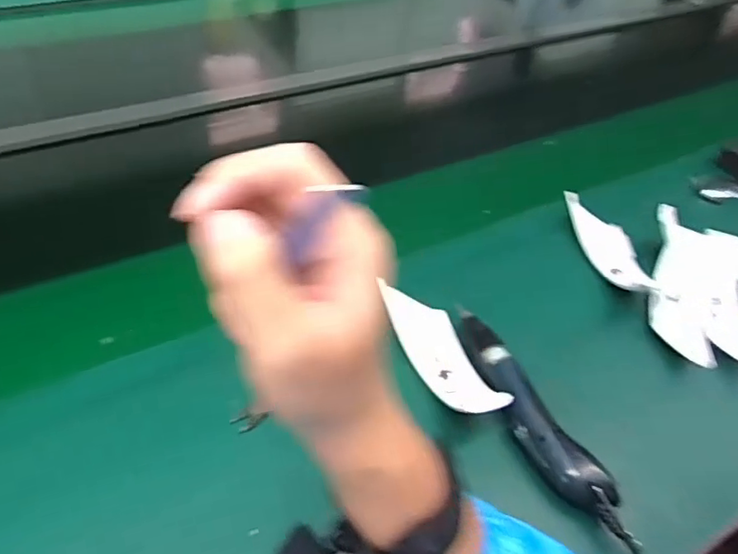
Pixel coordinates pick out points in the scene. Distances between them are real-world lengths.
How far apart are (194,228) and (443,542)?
18.7 centimetres

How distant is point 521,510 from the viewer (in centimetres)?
53.2

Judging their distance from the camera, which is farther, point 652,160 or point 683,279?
point 652,160

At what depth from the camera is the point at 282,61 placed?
82.64 inches

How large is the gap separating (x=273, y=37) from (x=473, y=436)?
1919 mm

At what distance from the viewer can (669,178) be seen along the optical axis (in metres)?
0.825

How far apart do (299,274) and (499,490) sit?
41.1cm

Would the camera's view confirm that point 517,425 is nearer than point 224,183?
No

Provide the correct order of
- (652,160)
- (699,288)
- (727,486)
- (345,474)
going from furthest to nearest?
(652,160) > (699,288) > (727,486) > (345,474)

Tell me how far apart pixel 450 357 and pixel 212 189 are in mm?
428

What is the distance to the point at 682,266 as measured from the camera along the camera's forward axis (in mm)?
711

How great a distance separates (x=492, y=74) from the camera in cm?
217.1

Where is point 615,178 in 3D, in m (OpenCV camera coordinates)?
(0.349, -0.142, 0.824)

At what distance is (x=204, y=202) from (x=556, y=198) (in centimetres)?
63.3

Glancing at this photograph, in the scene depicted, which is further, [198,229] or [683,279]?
[683,279]

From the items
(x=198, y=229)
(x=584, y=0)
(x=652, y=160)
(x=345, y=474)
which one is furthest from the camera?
(x=584, y=0)

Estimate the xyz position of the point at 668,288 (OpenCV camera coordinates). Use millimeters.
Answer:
(358, 13, 703)

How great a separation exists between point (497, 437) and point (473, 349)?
0.092 metres

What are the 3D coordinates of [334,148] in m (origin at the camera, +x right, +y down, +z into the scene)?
(-0.110, -0.402, 1.778)

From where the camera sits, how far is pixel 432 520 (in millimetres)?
276

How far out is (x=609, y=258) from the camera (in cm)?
72.0

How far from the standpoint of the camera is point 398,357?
1.907 ft

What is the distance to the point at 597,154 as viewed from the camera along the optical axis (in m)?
0.842
